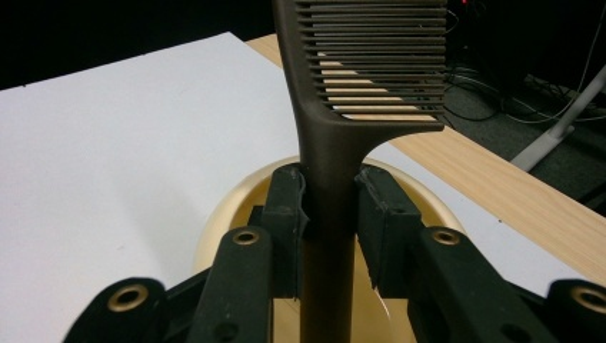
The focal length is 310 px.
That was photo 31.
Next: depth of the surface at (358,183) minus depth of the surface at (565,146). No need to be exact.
-1202 millimeters.
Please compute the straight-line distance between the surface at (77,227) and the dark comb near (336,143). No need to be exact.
214 millimeters.
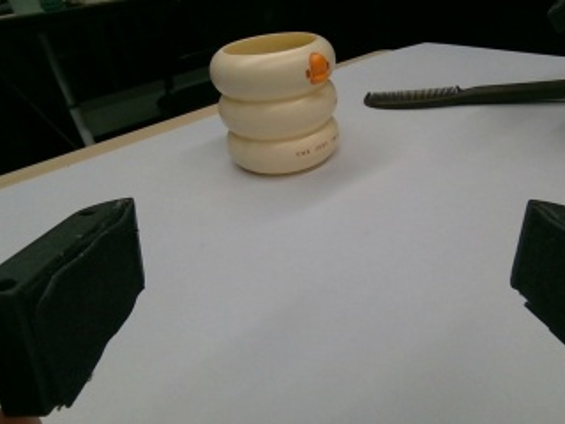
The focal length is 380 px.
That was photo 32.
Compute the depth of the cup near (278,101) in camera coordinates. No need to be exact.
297 millimeters.
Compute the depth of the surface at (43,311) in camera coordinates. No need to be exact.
62 millimeters.
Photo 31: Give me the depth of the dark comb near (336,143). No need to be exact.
90 millimeters.
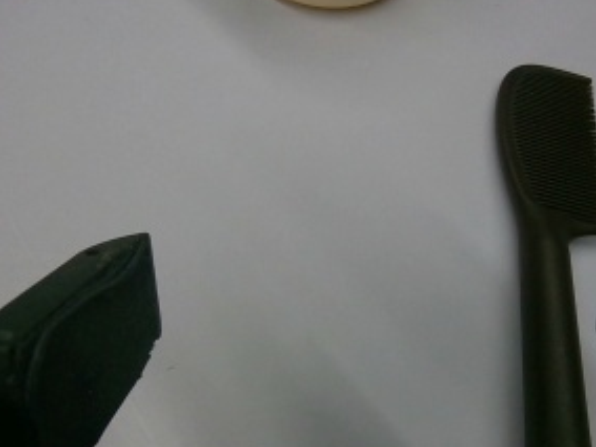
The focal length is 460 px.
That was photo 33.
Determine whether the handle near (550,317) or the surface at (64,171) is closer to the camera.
The handle near (550,317).
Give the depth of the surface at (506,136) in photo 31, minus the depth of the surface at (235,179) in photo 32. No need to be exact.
987 millimeters.
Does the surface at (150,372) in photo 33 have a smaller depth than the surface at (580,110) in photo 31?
Yes.
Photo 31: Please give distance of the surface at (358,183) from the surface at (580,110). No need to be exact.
1507 millimeters.
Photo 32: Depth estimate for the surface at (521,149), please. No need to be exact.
322 millimeters.
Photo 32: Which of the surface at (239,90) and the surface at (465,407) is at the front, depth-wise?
The surface at (465,407).
